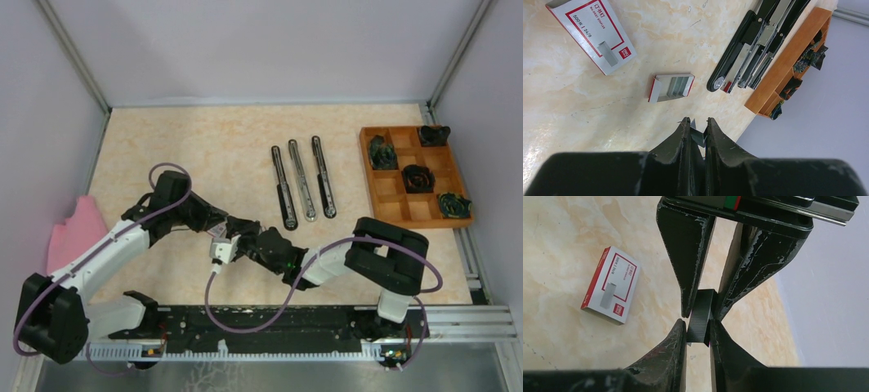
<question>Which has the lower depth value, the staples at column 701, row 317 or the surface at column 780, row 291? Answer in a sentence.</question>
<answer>The nearer one is the staples at column 701, row 317.</answer>
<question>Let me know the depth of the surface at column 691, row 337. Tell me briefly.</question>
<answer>Roughly 14.1 cm.</answer>
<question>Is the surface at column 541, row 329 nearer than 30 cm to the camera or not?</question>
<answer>Yes.</answer>
